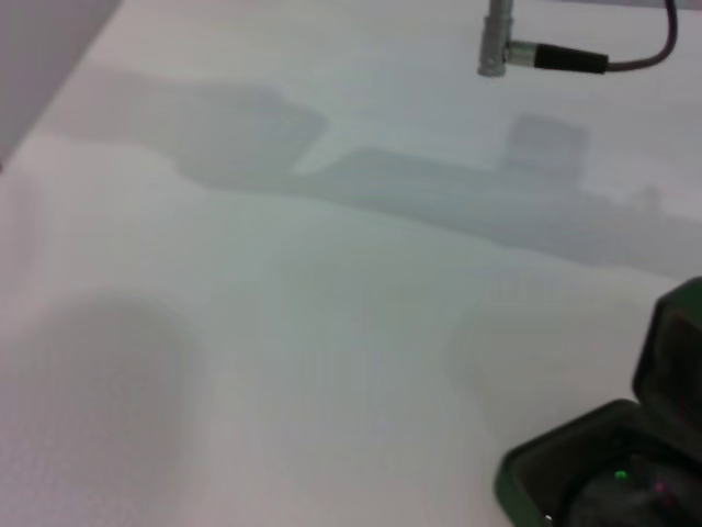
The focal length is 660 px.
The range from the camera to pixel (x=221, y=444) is 267 mm.
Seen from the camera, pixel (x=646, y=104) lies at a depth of 489 mm.
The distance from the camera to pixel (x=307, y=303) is 322 mm.
